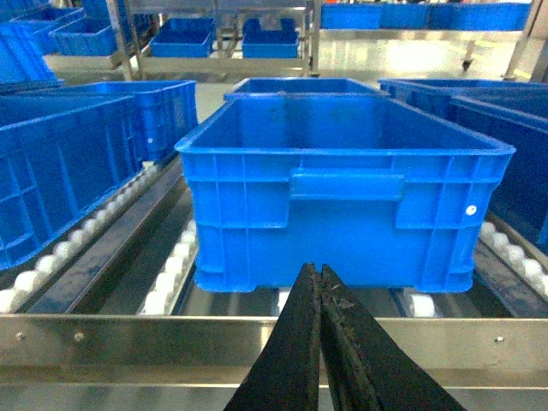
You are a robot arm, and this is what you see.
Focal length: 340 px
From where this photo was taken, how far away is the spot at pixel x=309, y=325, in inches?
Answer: 3.0 inches.
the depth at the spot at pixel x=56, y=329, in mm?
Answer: 334 millimeters.
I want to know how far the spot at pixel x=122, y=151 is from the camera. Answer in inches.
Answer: 27.3 inches.
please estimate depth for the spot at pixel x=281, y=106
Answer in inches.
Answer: 28.2 inches.
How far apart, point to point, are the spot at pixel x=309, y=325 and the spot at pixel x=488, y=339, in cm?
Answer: 35.3 centimeters.
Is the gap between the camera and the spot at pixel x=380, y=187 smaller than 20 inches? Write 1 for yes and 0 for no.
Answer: 1
